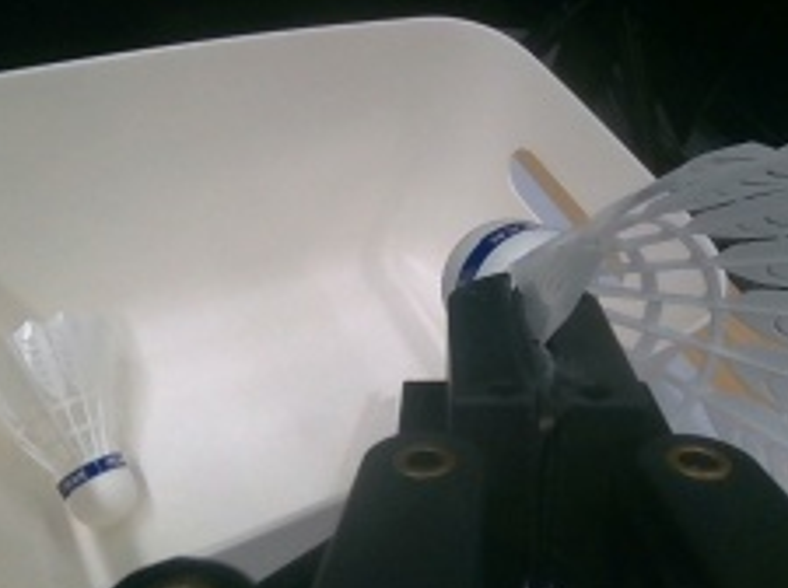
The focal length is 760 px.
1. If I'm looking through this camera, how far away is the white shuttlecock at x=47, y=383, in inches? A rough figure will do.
11in.
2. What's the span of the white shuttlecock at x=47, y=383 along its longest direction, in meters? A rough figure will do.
0.08m.
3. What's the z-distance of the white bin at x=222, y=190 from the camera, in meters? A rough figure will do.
0.34m.
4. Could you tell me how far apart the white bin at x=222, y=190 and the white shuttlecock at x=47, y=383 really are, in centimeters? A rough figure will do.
11cm.
